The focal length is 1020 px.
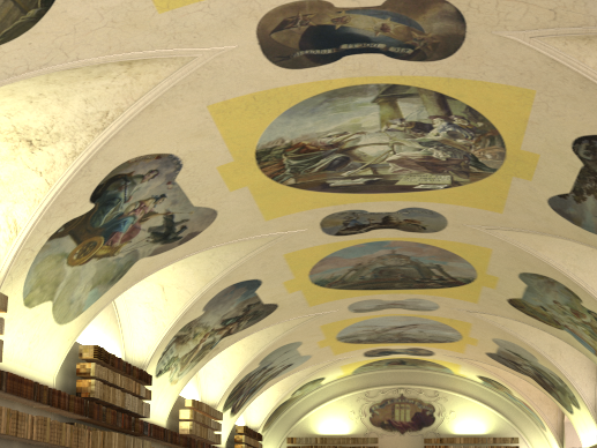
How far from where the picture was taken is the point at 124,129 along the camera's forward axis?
1336cm

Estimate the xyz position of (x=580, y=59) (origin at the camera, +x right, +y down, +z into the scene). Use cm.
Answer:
(324, -188, 1211)

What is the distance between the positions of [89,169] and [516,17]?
585 cm

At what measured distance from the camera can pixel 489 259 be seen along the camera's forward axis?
21.4 metres

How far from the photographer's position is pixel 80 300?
16774mm

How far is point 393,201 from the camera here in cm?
1857

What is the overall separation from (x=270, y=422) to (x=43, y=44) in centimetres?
2867

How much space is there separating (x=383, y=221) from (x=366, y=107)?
557 cm

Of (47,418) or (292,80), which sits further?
(47,418)

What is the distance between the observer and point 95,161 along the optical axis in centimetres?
1369

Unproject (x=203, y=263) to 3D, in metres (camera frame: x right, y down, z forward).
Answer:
(-1.89, 0.80, 20.43)

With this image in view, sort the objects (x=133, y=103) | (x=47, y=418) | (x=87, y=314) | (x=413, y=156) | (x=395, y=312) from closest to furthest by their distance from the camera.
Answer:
1. (x=133, y=103)
2. (x=47, y=418)
3. (x=413, y=156)
4. (x=87, y=314)
5. (x=395, y=312)

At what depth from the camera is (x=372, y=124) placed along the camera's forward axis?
1505cm

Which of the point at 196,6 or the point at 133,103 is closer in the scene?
the point at 196,6

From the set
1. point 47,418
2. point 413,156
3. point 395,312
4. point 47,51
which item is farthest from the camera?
point 395,312

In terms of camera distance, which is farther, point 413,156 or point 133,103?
point 413,156

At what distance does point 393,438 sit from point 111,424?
21.1m

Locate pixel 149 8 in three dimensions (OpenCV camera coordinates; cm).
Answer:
(-158, -227, 1107)

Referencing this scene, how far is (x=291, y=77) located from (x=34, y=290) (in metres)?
5.09

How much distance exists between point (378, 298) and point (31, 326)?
1251 cm

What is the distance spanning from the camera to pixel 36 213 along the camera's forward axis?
13833mm

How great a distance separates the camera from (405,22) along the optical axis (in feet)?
39.5

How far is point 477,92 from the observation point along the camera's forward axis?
13.7 meters
